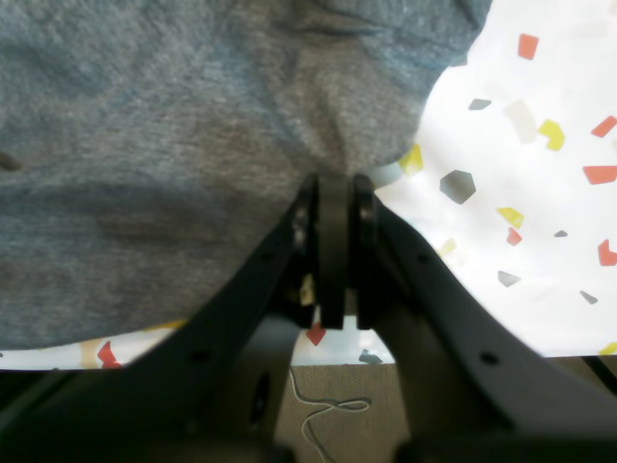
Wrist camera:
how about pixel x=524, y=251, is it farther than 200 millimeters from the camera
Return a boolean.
False
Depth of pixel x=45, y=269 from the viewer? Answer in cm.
14.2 centimeters
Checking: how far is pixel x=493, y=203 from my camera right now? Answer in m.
0.141 meters
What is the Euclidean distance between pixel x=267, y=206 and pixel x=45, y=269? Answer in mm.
89 millimeters
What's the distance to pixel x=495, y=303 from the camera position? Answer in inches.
5.9 inches
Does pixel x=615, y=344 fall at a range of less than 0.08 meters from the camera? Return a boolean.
False
